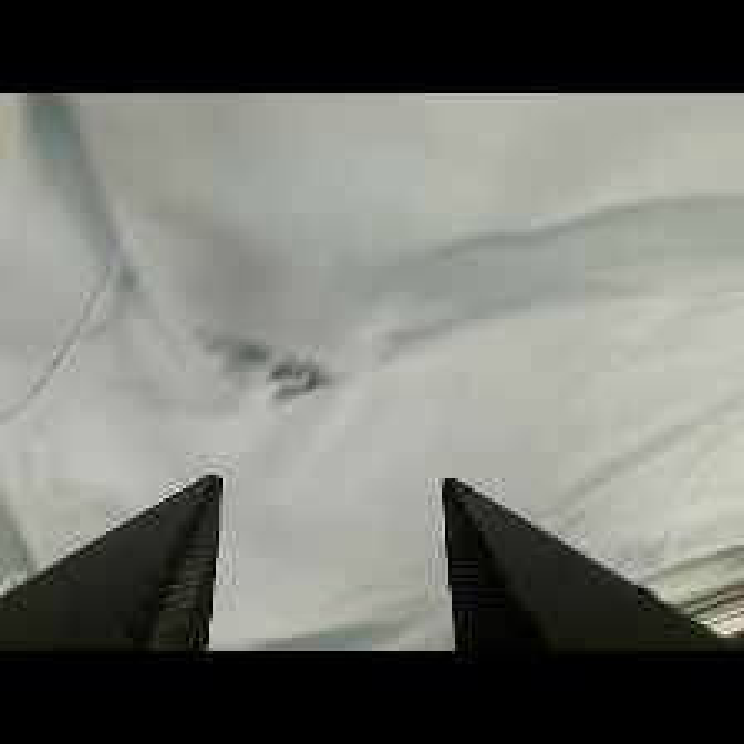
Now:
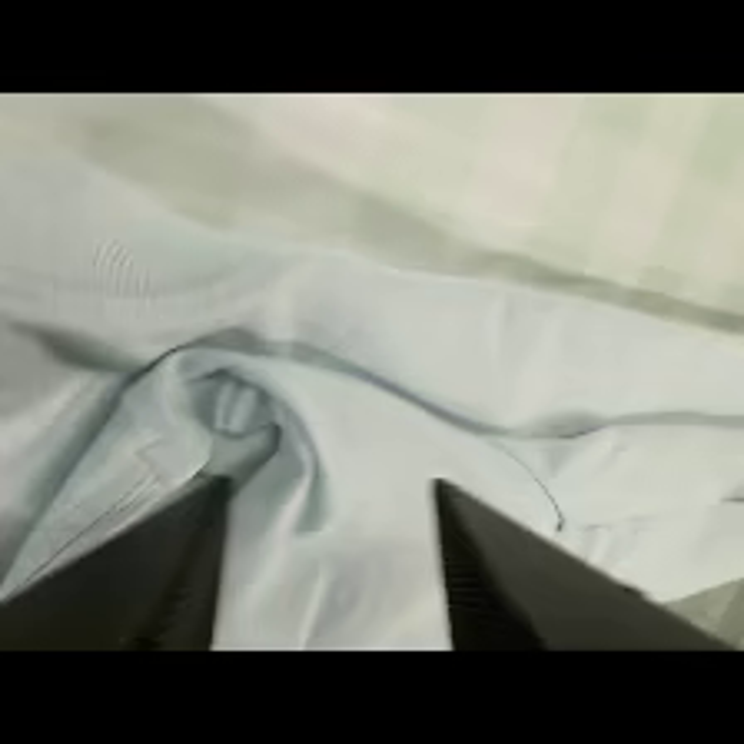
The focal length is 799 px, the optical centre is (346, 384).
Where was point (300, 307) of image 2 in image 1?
out of view
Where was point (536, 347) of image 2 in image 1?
out of view
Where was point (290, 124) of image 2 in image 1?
out of view
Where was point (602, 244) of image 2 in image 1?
out of view
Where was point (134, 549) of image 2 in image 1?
on the gripper
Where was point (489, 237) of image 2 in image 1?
out of view
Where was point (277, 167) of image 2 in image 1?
out of view
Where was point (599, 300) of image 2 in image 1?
out of view
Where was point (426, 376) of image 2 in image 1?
out of view
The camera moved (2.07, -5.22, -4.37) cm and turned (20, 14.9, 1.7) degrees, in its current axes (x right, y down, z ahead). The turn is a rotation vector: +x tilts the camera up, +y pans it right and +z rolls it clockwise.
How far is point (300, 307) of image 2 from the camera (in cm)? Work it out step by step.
In image 1: out of view, so can't triangulate
Estimated depth ~ 23.4 cm
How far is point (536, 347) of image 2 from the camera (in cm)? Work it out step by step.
In image 1: out of view, so can't triangulate
Estimated depth ~ 31.3 cm
